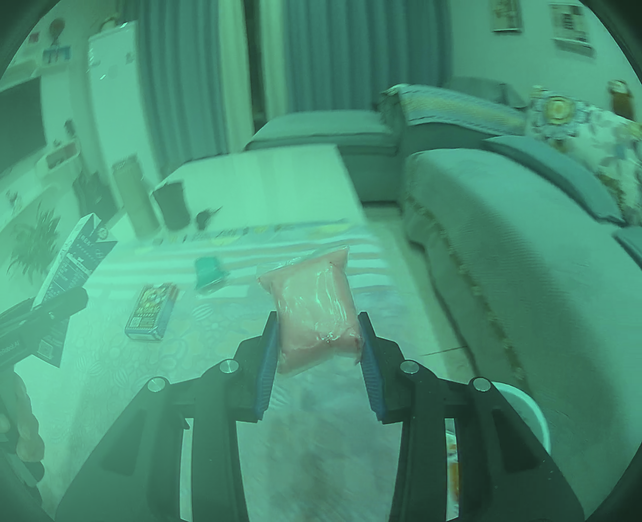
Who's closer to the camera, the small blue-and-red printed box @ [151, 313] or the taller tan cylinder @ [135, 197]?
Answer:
The small blue-and-red printed box is closer to the camera.
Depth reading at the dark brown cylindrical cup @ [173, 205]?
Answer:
About 43.5 centimetres.
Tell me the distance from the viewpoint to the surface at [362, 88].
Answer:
168.1 centimetres, roughly.
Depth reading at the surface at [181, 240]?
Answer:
It's about 42.9 centimetres away.
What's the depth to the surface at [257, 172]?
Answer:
Estimated at 71.3 centimetres.
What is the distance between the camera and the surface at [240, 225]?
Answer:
45.6 centimetres or so.
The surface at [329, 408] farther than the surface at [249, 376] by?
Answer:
Looks like 11.0 centimetres.
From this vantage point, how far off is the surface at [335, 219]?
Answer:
44.8 centimetres.
